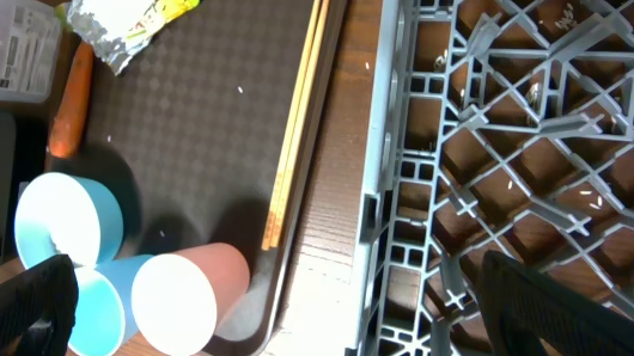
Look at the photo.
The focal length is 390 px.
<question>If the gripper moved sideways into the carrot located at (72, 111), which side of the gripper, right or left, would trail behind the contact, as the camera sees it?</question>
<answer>Right.</answer>
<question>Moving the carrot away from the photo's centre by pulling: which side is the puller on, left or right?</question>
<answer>Left.</answer>
